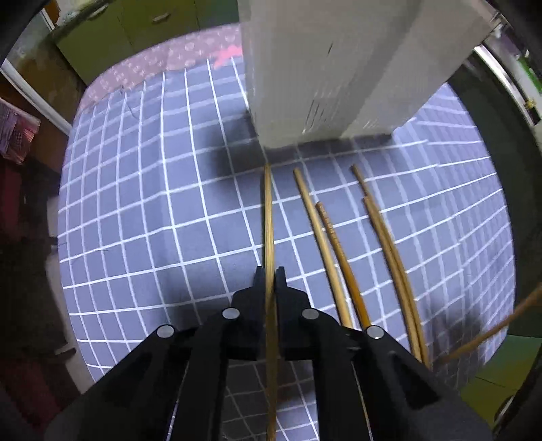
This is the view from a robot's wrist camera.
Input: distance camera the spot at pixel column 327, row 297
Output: 13.6 centimetres
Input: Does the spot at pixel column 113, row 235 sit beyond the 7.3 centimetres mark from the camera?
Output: yes
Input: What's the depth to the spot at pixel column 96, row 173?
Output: 14.8 centimetres
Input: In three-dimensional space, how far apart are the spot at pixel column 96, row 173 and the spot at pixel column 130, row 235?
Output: 8.5 centimetres
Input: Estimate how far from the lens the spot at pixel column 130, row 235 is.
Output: 13.9 centimetres
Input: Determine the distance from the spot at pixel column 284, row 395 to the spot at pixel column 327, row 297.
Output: 8.7 centimetres
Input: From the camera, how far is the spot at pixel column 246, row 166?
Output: 15.2 centimetres
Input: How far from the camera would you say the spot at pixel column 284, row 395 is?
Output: 11.9 centimetres
